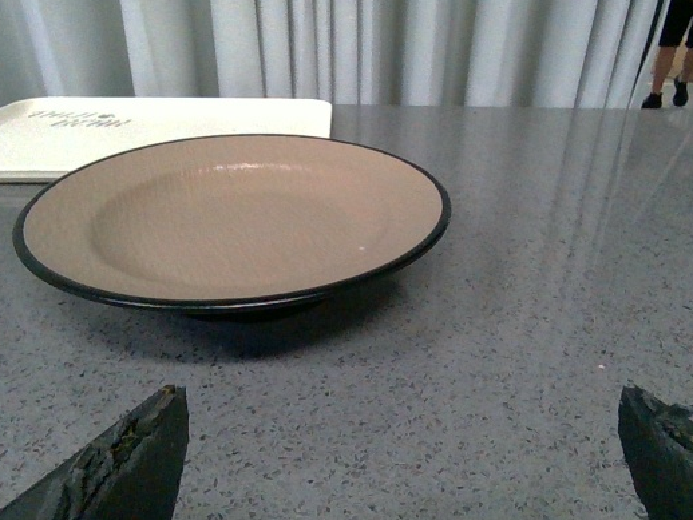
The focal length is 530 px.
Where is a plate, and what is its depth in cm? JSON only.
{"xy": [241, 223], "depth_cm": 32.9}
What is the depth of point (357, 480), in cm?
18.9
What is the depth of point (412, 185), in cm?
31.7
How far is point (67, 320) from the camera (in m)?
0.272
